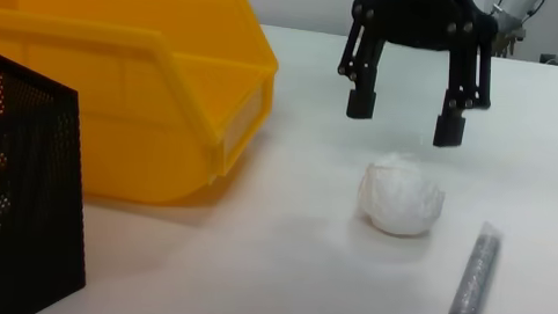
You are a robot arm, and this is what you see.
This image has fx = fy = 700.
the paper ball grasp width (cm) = 5
